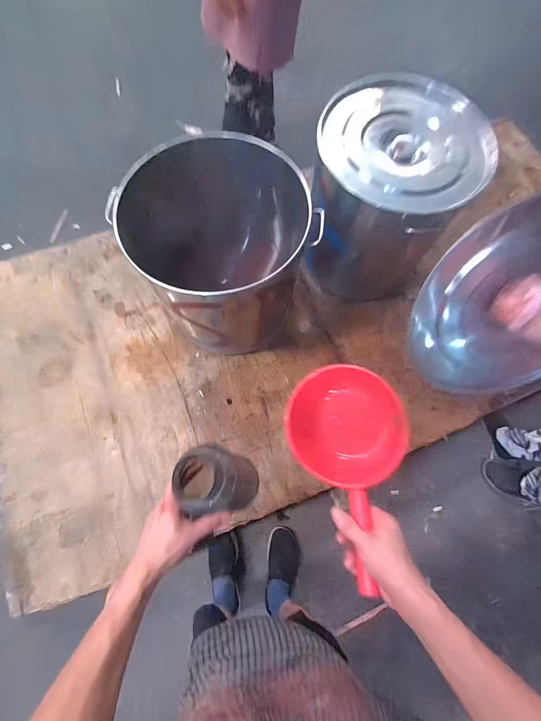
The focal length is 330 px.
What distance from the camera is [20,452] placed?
107.1 cm

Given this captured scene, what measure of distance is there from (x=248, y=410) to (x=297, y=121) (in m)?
2.114

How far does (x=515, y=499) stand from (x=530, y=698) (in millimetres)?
1276

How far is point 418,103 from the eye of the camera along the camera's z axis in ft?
2.806

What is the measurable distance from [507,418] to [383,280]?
2.759ft

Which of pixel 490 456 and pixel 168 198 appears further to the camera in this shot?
pixel 490 456

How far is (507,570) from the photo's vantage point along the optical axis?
1297 mm

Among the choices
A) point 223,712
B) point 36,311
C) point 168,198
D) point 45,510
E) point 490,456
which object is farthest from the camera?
point 490,456

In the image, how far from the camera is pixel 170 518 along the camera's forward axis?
477 mm

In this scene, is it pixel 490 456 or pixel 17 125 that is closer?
pixel 490 456

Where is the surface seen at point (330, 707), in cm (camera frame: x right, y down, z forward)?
(9.8, 57.0, 53.4)

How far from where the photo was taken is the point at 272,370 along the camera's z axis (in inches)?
45.98

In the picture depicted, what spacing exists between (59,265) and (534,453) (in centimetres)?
199.4

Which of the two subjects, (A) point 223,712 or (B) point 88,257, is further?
(B) point 88,257

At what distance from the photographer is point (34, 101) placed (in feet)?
6.441

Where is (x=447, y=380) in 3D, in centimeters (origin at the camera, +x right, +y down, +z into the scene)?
(46.8, 5.3, 86.2)

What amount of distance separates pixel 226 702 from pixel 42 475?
2.834ft

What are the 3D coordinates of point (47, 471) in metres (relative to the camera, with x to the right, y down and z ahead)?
(-0.725, 0.362, 1.056)

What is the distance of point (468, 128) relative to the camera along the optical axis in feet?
2.901

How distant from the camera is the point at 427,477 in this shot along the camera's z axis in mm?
1290

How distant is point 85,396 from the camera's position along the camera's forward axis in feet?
3.706

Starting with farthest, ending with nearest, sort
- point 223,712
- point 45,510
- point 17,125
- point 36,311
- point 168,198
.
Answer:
point 17,125 → point 36,311 → point 45,510 → point 168,198 → point 223,712

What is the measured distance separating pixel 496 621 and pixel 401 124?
1764 mm
